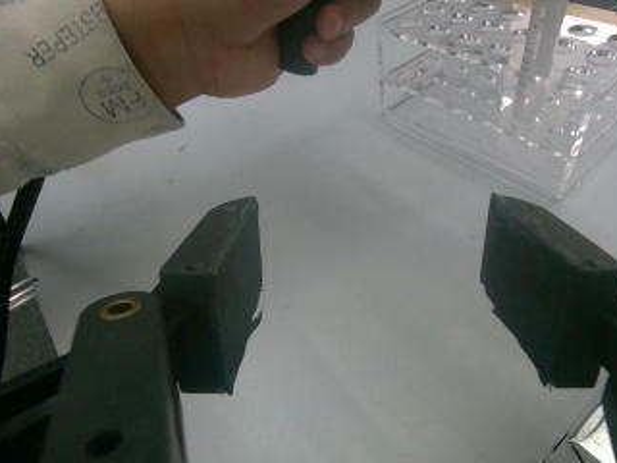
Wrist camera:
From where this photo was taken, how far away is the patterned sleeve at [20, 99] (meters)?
0.187 m.
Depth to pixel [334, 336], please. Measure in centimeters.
20.9 cm.
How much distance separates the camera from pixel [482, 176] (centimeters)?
26.7 cm.
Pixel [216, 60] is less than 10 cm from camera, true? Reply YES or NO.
NO.
